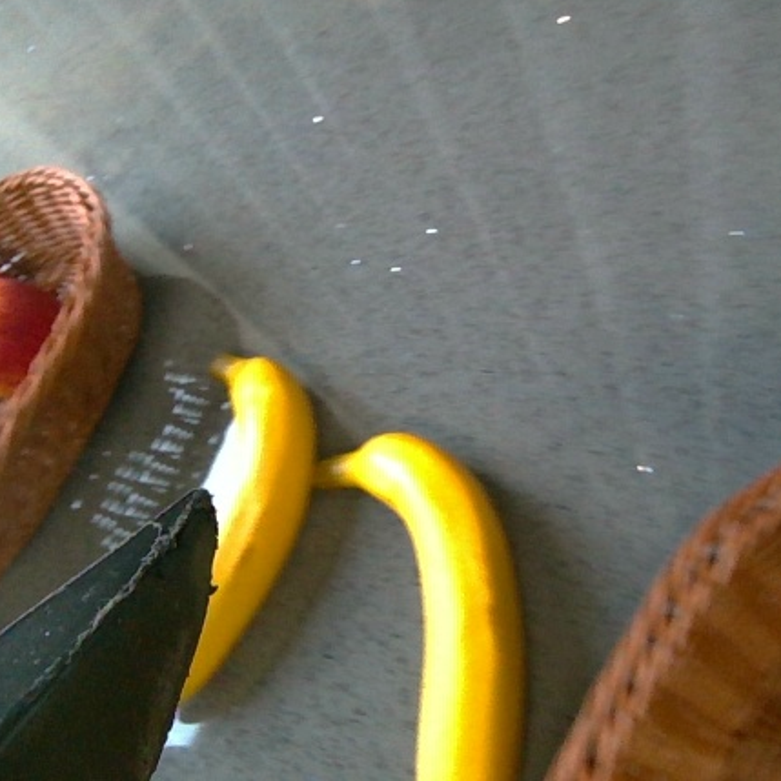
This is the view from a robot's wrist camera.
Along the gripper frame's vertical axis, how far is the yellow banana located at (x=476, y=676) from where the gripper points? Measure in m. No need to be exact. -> 0.15 down
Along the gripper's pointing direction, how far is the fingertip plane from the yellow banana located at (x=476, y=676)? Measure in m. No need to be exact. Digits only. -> 0.09
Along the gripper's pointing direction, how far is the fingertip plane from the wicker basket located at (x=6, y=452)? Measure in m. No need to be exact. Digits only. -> 0.20
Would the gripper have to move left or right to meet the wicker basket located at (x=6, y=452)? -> left
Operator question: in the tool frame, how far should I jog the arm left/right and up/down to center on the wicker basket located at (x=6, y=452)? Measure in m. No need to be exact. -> 0.23 left, then 0.15 down
